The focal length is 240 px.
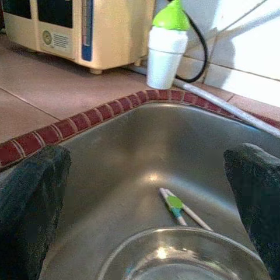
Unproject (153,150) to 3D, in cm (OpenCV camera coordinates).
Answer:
(2.0, 1.5, 34.8)

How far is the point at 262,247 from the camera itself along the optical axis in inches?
3.04

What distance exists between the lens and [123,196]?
337mm

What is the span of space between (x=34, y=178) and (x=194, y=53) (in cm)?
37.8

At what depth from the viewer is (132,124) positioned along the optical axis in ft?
1.02

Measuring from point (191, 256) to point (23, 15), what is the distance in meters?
0.40

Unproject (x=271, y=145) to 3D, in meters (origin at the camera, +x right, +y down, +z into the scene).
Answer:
(0.161, 0.007, 0.293)

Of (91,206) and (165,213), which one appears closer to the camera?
(91,206)

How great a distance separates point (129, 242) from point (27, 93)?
7.81 inches

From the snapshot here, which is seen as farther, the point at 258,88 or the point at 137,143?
the point at 258,88

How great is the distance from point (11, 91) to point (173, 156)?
0.767 feet

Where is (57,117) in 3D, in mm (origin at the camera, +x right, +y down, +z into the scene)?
(-82, -23, 230)

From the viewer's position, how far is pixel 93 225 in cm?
29.2

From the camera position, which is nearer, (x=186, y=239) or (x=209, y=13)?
(x=186, y=239)

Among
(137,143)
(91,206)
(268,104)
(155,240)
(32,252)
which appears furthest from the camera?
(268,104)

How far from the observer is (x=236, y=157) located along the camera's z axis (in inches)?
3.67

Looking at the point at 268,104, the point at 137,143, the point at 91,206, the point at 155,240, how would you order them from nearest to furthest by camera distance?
1. the point at 155,240
2. the point at 91,206
3. the point at 137,143
4. the point at 268,104

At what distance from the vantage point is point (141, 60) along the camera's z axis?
40.5 centimetres

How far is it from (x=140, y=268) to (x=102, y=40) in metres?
0.27

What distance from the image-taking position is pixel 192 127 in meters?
0.34

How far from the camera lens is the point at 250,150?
0.296 ft

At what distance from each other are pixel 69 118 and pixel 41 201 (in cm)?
17.2

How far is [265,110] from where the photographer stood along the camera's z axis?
33.9cm
